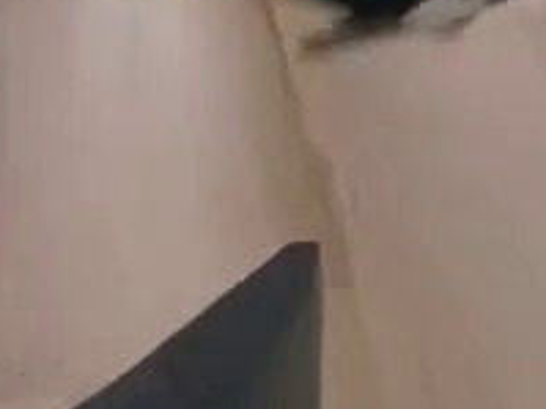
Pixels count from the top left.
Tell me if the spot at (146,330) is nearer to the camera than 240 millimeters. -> No
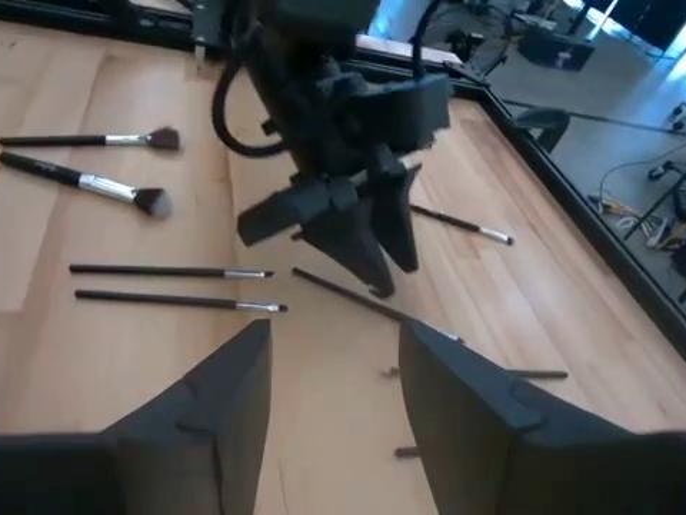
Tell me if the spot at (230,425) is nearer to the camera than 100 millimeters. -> Yes
